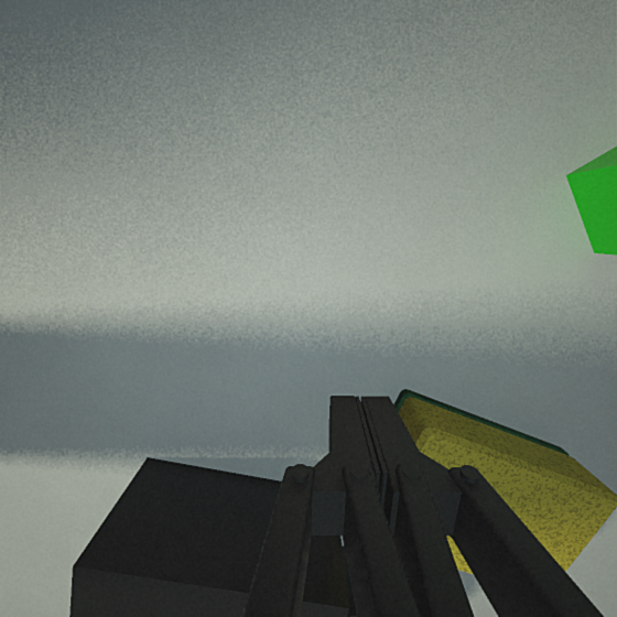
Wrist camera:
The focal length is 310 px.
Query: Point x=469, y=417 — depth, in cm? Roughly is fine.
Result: About 14 centimeters.
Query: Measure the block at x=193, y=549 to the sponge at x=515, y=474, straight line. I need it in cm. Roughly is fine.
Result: About 12 centimeters.
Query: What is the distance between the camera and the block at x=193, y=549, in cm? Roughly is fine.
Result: About 11 centimeters.
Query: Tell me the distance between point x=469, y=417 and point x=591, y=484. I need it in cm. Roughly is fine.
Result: About 5 centimeters.
